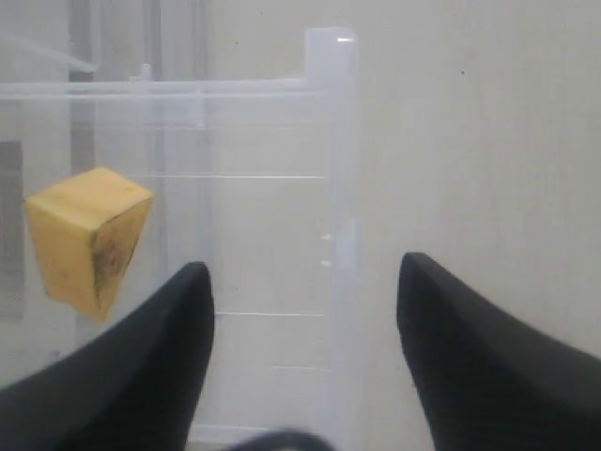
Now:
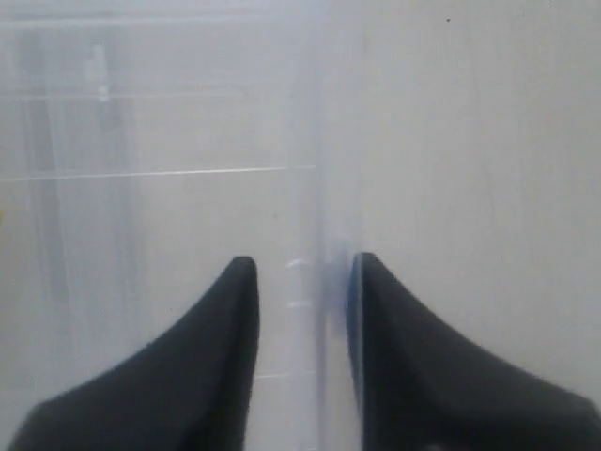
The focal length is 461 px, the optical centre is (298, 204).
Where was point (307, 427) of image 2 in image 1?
[330, 400]
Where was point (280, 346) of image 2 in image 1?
[312, 331]
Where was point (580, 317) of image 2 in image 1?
[562, 327]
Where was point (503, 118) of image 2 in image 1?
[501, 160]
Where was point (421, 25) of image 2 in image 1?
[436, 85]
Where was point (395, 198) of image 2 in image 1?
[410, 219]
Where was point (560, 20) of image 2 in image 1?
[550, 84]
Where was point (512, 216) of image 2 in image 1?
[506, 239]
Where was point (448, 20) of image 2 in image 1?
[458, 81]
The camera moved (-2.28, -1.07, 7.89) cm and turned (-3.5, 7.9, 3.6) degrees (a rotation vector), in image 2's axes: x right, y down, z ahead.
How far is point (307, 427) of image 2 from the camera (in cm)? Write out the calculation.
Same point in image 1: (330, 400)
Lens distortion: small
Without the rotation = (330, 400) rotated by (3.5, -7.9, -3.6) degrees = (277, 367)
Disparity in y = 367 − 427 = -60 px
Pixels from centre = 367 − 204 = 163 px
Depth = (focal length × move down − pixels from centre × move ahead) / disparity = (461 × (-1.07) − 163 × 7.89) / (-60) = (-493.27 − 1286.07) / (-60) = -1779.34 / (-60) = 29.7 cm
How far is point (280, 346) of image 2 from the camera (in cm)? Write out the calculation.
Same point in image 1: (312, 331)
Lens distortion: small
Without the rotation = (312, 331) rotated by (3.5, -7.9, -3.6) degrees = (256, 302)
Disparity in y = 302 − 346 = -44 px
Pixels from centre = 302 − 204 = 98 px
Depth = (focal length × move down − pixels from centre × move ahead) / disparity = (461 × (-1.07) − 98 × 7.89) / (-44) = (-493.27 − 773.22) / (-44) = -1266.49 / (-44) = 28.8 cm
